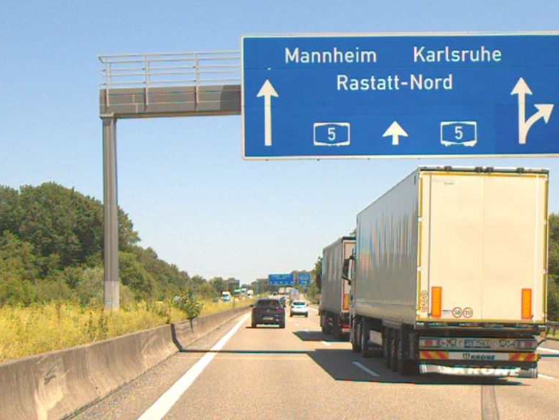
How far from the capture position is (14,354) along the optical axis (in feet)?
44.3

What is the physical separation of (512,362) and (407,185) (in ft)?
15.1

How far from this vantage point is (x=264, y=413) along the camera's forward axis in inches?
632

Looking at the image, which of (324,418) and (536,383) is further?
(536,383)

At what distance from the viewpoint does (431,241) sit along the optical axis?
70.8 ft

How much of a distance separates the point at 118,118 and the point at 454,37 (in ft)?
33.9

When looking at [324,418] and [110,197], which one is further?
[110,197]

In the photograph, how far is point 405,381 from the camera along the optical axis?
22.6 meters

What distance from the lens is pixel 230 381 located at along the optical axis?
22286 mm

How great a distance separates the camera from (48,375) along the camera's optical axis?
47.6ft

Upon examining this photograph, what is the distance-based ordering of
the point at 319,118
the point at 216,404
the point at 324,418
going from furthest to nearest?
the point at 319,118
the point at 216,404
the point at 324,418

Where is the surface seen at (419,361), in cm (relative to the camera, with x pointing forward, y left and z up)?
(2394, -288, -295)

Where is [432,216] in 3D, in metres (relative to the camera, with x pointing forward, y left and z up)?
(21.56, -2.82, -0.12)

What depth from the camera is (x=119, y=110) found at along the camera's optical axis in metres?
35.3

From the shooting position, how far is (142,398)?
18091 mm

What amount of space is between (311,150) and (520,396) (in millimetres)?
16213

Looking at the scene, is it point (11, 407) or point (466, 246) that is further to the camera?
point (466, 246)

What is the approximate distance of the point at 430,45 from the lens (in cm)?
3510

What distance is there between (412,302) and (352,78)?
41.8 feet

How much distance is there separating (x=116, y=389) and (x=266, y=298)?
158 feet

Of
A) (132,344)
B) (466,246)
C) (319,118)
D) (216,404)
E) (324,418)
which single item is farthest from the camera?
(319,118)

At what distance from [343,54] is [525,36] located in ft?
17.8

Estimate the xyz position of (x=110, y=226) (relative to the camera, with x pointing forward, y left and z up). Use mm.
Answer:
(34968, 5034, -477)
